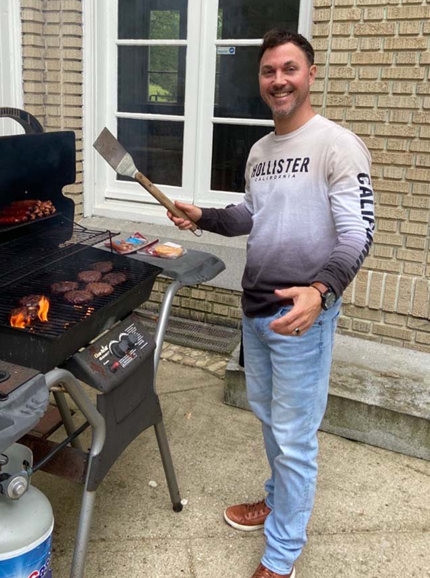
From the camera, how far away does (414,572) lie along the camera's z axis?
2546 millimetres

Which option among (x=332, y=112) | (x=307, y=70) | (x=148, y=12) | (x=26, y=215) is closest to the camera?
(x=307, y=70)

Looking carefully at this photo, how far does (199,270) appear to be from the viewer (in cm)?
286

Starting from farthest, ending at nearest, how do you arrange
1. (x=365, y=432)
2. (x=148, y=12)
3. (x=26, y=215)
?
(x=148, y=12) > (x=365, y=432) > (x=26, y=215)

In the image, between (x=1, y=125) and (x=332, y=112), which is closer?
(x=332, y=112)

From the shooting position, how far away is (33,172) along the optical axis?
2.77 metres

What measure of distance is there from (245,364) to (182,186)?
3.02 meters

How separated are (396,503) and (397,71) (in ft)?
8.97

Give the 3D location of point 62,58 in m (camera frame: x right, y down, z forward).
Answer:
(-1.34, -2.04, 5.08)

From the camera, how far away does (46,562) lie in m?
2.02

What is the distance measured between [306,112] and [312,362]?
96 centimetres

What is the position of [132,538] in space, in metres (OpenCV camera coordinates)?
(-0.39, 1.17, 2.71)

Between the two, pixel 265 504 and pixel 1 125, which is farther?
pixel 1 125

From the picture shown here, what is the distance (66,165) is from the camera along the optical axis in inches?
116

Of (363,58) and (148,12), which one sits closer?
(363,58)

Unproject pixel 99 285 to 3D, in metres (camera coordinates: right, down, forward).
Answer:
(-0.49, -0.01, 2.42)

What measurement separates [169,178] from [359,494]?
3344mm

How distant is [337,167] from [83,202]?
3.80m

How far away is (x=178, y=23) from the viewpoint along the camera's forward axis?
16.2 ft

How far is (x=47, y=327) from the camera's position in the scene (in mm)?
2044

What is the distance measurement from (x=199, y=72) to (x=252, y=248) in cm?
309

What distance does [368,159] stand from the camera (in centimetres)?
211

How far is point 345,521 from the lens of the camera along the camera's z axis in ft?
9.40
